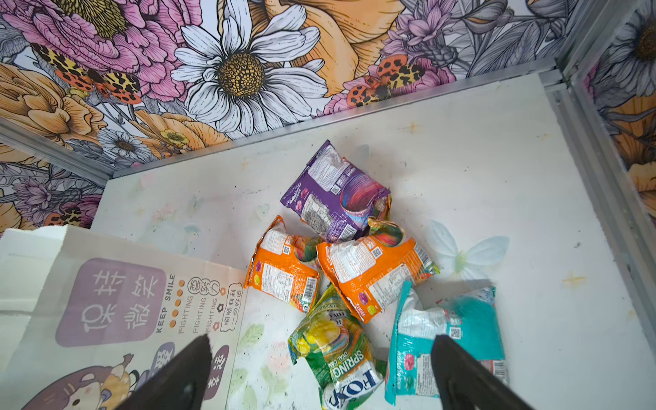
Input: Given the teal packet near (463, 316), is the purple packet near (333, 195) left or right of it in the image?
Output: Left.
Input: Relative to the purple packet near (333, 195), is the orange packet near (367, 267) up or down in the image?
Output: Down.
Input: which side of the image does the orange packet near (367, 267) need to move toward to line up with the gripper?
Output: Left.
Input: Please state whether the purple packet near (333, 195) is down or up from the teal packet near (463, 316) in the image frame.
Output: Up.
